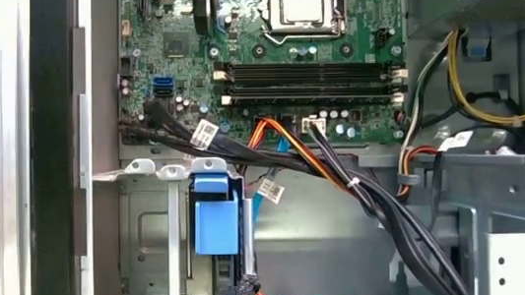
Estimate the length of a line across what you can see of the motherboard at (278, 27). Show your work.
True span ≈ 24.3 cm
Opposite edges: (121, 27), (402, 27)
Span in pixels = 402 − 121 = 281 px
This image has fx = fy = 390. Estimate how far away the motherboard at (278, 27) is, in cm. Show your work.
Distance = focal length × true span / span in pixels = 390 × 24.3 / 281 = 33.7 cm
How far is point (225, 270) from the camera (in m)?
0.198
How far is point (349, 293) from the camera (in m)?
0.348
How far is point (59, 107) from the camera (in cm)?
17.6
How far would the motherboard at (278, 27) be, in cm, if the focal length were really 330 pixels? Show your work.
Distance = focal length × true span / span in pixels = 330 × 24.3 / 281 = 28.5 cm
